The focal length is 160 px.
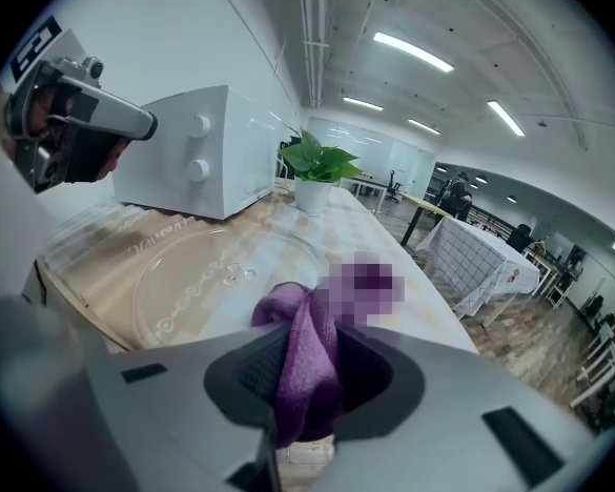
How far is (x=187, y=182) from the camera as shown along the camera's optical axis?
0.263 metres

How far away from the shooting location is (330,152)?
1.142ft

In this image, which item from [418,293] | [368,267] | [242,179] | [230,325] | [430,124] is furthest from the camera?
[430,124]

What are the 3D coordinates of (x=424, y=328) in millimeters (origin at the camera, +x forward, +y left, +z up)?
(161, -148, -107)

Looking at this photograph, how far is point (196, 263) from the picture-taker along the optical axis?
0.201 metres

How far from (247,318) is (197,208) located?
26.5cm

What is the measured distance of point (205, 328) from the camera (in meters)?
0.130

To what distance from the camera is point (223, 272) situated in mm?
198

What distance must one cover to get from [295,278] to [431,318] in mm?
200

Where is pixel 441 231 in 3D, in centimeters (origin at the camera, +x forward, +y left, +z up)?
(102.4, -105.6, 11.1)

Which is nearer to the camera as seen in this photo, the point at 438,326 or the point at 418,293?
the point at 438,326

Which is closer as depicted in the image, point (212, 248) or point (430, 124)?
point (212, 248)

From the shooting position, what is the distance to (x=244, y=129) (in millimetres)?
263

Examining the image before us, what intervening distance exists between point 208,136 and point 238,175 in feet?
0.317

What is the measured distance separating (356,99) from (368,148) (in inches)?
63.59

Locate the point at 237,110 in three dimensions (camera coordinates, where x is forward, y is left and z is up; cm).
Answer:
(21.8, 12.7, 23.8)

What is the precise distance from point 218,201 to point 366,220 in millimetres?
415

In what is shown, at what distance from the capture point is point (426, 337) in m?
0.149

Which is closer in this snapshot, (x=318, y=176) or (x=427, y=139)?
(x=318, y=176)

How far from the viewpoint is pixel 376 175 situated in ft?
16.235

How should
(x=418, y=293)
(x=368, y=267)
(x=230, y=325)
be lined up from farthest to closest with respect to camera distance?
(x=418, y=293)
(x=230, y=325)
(x=368, y=267)

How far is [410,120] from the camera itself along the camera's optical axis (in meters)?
3.677

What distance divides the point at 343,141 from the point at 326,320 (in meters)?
5.836
